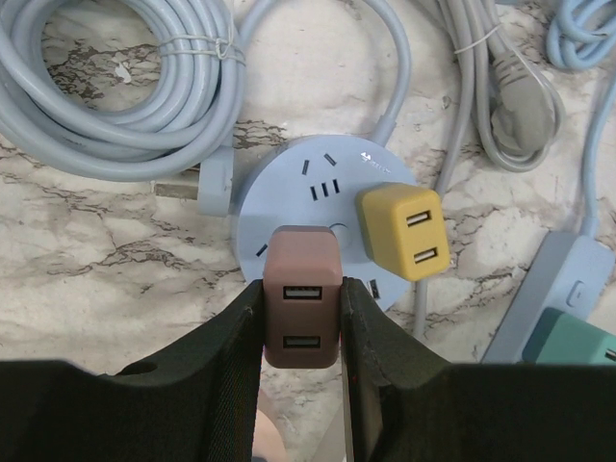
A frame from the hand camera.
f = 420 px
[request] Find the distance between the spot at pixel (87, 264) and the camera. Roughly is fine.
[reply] Approximately 0.22 m.
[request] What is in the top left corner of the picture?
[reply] It is a coiled, pale blue-grey cable held together with a tie.
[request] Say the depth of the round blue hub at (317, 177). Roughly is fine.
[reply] I'd estimate 0.22 m.
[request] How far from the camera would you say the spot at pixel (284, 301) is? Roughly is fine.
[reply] Maybe 0.13 m.
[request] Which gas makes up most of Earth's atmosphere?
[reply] Nitrogen
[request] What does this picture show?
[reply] A dark gripper holds a reddish-brown block with two slots above a round, pale blue power hub on a marble-patterned surface, with coiled cables and other blocks around it.
